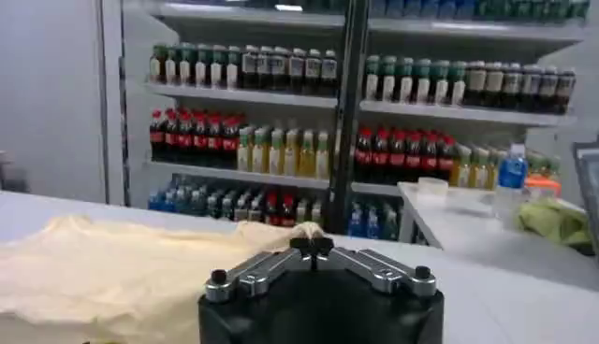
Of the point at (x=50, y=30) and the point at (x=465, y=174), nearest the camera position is the point at (x=465, y=174).
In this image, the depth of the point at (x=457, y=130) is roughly 158 centimeters.
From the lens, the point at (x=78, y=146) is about 216 centimeters away.
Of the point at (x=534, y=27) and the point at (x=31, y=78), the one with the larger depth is the point at (x=31, y=78).
